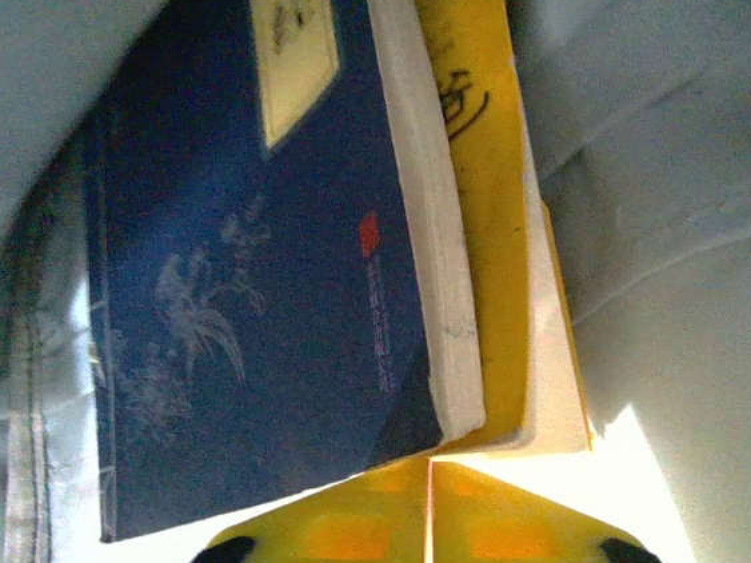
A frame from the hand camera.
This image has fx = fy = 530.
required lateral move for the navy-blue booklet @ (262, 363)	left
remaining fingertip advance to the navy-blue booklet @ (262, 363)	4cm
